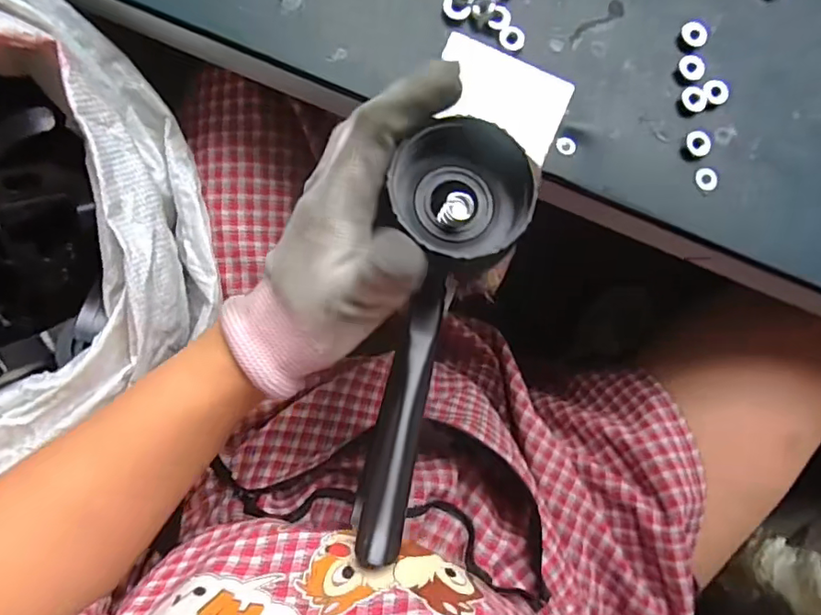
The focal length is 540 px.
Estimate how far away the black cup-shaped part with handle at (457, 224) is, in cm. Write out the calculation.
Edges: (523, 147), (358, 562)
Actual size ≈ 20.7 cm
Apparent size = √((523 − 358)² + (562 − 147)²) = 447 px
Distance = focal length × actual size / apparent size = 540 × 20.7 / 447 = 25.0 cm
